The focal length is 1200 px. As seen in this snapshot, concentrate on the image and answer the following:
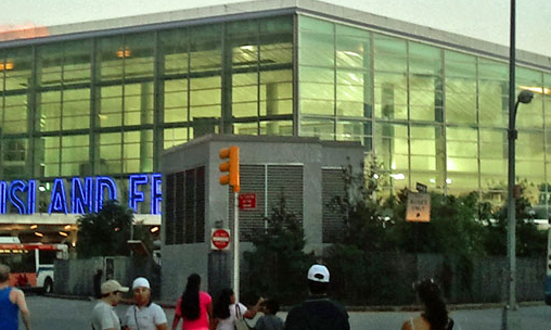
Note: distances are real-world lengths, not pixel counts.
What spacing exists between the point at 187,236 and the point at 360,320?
1479 centimetres

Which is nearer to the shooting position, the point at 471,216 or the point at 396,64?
the point at 471,216

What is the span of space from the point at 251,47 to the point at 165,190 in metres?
22.4

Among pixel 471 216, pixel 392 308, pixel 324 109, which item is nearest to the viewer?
pixel 392 308

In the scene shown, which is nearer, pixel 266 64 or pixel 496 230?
pixel 496 230

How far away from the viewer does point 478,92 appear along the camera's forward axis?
261ft

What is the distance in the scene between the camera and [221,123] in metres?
77.4

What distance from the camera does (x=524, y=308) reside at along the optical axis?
53162 mm

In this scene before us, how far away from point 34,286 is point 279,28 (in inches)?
860

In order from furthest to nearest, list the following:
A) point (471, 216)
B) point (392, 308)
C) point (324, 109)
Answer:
point (324, 109) → point (471, 216) → point (392, 308)

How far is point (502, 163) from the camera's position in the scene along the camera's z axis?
262 feet

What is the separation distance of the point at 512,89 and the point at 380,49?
40926 millimetres

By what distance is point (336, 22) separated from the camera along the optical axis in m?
75.7

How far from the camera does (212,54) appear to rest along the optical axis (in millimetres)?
78320

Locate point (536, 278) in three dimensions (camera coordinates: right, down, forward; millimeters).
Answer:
(13709, 5955, 63002)

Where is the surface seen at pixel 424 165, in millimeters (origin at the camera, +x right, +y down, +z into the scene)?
(9552, 33, 76877)

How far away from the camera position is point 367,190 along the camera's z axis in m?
53.4

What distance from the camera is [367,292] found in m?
49.0

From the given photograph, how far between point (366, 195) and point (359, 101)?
23060 mm

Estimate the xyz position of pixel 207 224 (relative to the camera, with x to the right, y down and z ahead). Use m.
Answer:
(-2.86, 2.50, 50.89)

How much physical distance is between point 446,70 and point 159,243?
1080 inches

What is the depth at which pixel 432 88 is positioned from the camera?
7750 centimetres
